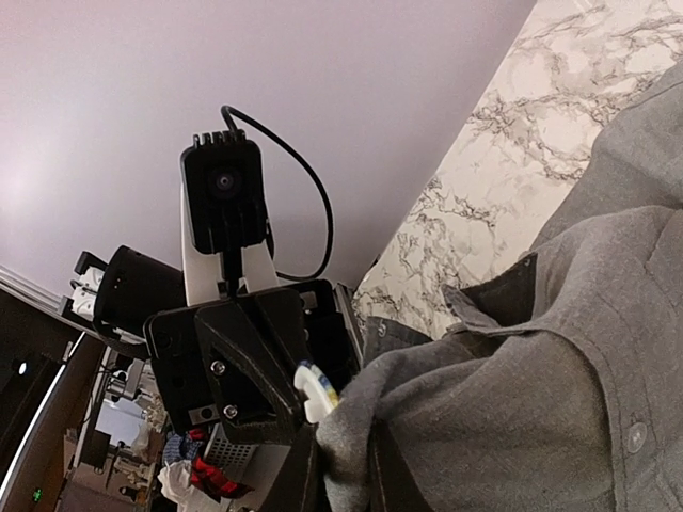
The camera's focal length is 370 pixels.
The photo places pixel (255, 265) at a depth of 18.3 centimeters.
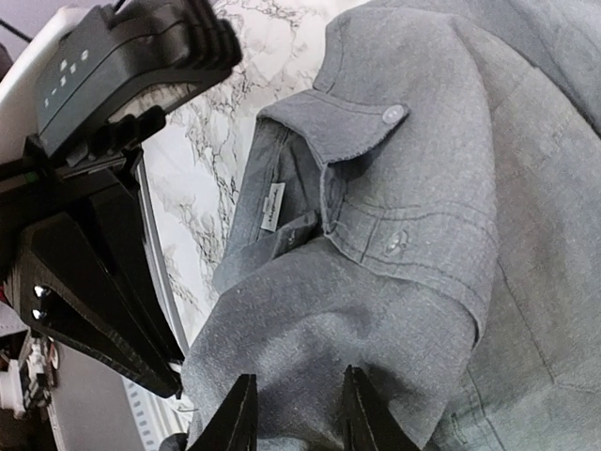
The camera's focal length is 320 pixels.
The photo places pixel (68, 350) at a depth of 41.6 centimeters.
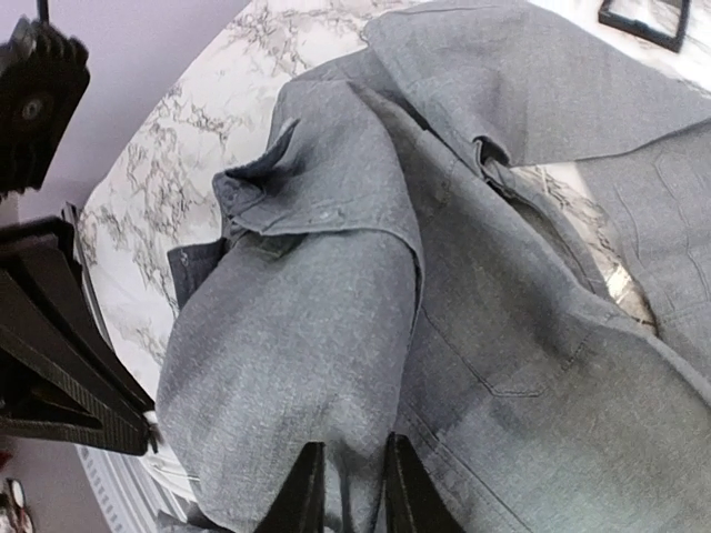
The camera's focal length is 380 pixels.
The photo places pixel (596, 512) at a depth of 13.7 centimeters.
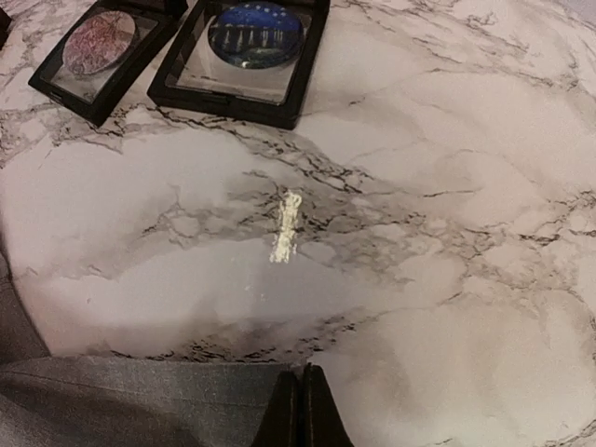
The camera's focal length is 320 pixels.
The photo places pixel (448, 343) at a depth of 11.8 centimeters.
